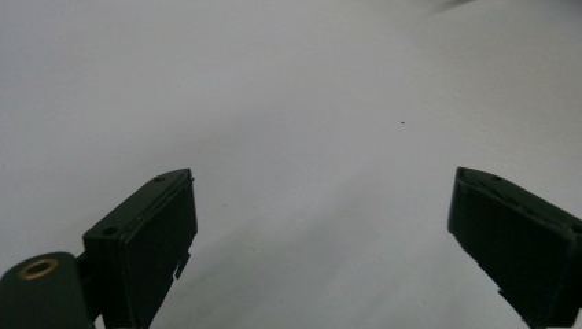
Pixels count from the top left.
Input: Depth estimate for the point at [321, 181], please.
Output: 15.1 cm
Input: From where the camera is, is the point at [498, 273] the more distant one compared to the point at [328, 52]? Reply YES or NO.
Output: NO
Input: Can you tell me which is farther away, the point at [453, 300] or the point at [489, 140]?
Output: The point at [489, 140]
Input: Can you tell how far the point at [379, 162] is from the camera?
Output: 16.3 cm
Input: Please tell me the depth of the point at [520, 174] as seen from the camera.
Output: 16.8 cm
